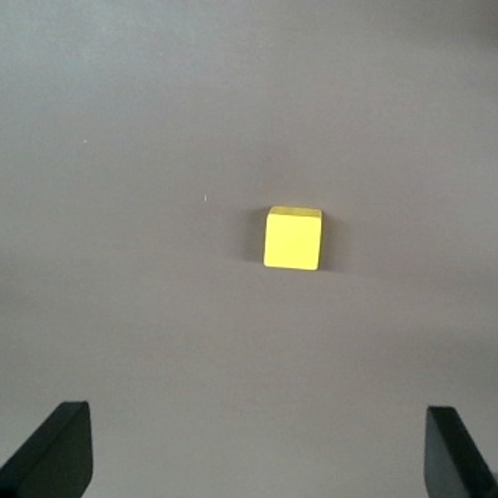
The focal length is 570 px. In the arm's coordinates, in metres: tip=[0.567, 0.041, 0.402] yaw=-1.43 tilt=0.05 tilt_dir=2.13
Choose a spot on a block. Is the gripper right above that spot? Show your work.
Block: at (295, 240)
Spot straight below the gripper: (305, 225)
Offset right in the picture ≈ -0.009 m
Offset up in the picture ≈ -0.014 m
Picture right, in the arm's axes = (cos(yaw), sin(yaw)) = (cos(-1.43), sin(-1.43)) = (0.140, -0.990)
Picture up, in the arm's axes = (-sin(yaw), cos(yaw)) = (0.990, 0.140)
Move = offset right × picture right + offset up × picture up = -0.009 × (0.140, -0.990) + (-0.014) × (0.990, 0.140) = (-0.015, 0.007) m
New position = tip + move = (0.567, 0.041) + (-0.015, 0.007) = (0.552, 0.048) m
Distance to move = √((-0.015)² + 0.007²) = 0.017 m
Lined up (within 0.02 m)? 0.017 < 0.02, so yes
